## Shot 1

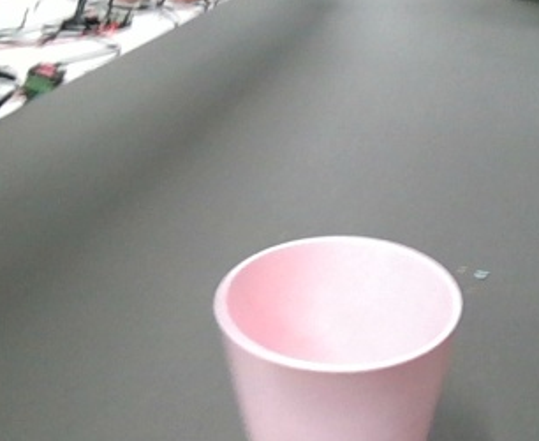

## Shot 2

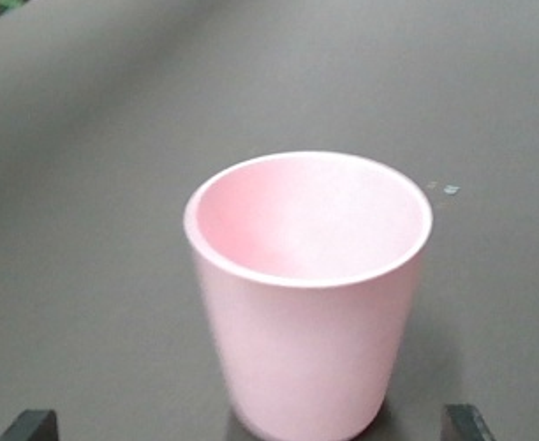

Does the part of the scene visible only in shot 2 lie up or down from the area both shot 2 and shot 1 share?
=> Down
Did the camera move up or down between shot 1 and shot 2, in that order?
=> Down
